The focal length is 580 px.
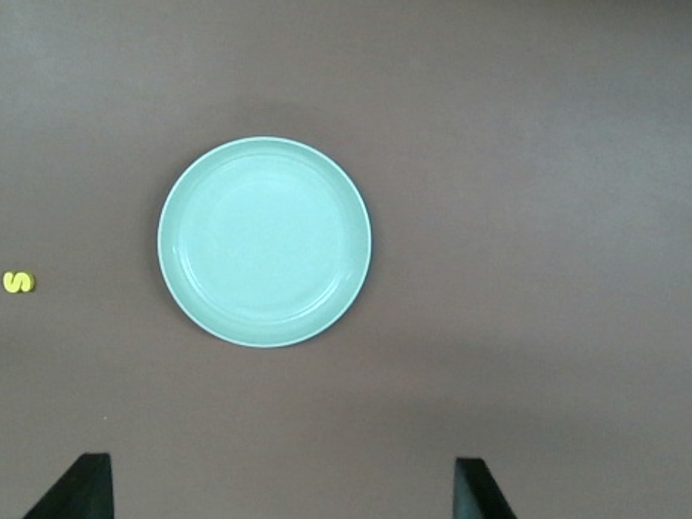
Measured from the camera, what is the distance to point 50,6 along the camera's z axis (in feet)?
1.674

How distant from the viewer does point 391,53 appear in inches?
21.87

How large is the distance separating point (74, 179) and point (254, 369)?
25.2cm

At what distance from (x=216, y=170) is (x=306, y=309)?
0.160 meters

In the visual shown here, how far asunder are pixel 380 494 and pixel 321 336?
0.184m

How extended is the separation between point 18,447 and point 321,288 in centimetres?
34.0

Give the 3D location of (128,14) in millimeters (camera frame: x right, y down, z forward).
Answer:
(-199, -224, 520)

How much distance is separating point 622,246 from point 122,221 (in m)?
0.505

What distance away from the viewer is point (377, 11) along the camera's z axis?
0.549 metres

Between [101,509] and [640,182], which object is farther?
[640,182]

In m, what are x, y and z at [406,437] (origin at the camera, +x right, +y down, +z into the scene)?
(0.062, 0.186, 0.609)

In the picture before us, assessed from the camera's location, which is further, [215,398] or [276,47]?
[215,398]

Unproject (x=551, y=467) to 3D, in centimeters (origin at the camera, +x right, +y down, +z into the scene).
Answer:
(22.2, 22.5, 63.3)

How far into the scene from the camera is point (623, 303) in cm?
62.0

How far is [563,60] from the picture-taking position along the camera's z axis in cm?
57.7

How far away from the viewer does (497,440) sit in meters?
0.621

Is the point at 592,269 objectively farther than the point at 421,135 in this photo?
Yes

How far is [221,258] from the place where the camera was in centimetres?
55.8

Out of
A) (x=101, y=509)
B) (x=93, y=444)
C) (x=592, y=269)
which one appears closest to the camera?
(x=101, y=509)

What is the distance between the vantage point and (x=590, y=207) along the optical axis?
602 mm

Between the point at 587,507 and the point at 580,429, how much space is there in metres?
0.092

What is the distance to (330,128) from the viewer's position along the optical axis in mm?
559

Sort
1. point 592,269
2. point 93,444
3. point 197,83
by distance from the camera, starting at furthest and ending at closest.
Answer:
1. point 592,269
2. point 93,444
3. point 197,83
